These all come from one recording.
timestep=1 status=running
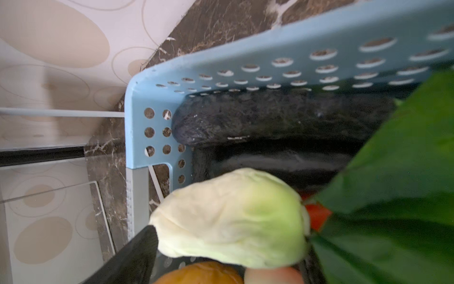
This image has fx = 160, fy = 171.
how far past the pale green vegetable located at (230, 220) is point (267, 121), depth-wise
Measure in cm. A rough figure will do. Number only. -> 2
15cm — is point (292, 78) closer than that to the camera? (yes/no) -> yes
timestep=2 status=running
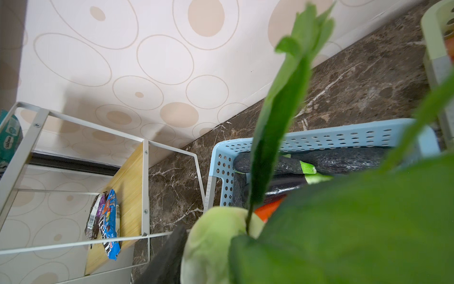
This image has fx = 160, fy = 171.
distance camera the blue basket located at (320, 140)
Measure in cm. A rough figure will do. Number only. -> 23
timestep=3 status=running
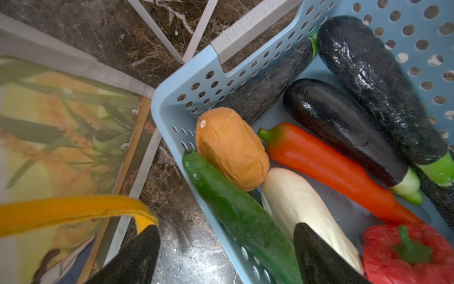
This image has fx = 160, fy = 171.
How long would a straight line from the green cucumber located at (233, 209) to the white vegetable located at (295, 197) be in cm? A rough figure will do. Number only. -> 6
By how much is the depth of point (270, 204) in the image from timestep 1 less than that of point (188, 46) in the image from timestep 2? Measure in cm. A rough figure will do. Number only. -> 23
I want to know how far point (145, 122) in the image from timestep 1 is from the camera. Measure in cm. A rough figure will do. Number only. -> 13
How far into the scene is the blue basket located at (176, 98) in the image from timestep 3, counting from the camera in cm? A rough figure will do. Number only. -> 13
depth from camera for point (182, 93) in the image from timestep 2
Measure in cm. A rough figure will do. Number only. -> 39
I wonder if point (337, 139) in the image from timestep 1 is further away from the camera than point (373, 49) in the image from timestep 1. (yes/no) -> yes
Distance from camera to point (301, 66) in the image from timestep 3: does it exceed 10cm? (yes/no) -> yes
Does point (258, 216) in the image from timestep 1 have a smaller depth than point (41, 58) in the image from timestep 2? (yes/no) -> yes
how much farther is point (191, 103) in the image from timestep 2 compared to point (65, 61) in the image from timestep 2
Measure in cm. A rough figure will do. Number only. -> 13
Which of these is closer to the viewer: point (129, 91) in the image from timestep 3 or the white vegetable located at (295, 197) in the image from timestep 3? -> white vegetable located at (295, 197) in the image from timestep 3
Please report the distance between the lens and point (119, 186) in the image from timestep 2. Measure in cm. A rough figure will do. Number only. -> 41
